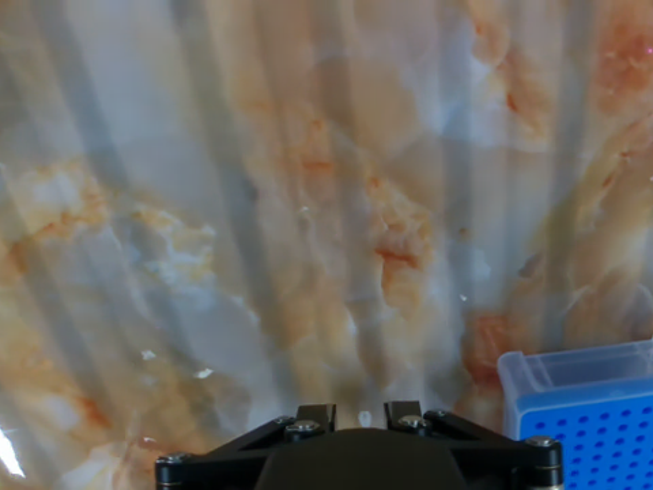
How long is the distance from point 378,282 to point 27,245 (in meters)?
0.131

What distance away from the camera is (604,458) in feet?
0.862

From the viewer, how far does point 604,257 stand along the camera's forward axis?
0.245m

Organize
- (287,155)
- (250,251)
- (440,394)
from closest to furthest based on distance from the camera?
(287,155) → (250,251) → (440,394)

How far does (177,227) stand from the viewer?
9.03 inches

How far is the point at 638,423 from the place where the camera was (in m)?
0.251

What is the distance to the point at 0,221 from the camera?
0.738ft

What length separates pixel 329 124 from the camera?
209mm

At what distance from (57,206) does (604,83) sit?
0.193 meters

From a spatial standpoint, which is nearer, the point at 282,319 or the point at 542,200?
the point at 542,200

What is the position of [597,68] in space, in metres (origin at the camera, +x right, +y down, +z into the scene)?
(0.091, -0.059, 0.202)

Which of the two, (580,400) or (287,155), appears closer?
(287,155)

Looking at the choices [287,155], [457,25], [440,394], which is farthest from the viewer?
[440,394]

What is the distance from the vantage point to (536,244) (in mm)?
240

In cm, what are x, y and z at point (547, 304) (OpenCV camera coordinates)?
(9.4, 2.5, 25.7)

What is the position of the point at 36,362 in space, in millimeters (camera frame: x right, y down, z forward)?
(-119, 49, 262)

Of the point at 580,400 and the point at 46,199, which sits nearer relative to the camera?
the point at 46,199

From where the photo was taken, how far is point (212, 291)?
9.69 inches

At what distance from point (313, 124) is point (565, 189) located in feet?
0.321

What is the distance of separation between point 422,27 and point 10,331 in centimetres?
19.5

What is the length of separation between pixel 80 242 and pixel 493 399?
193mm

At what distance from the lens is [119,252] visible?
0.769 ft

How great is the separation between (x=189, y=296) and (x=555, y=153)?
0.149 meters
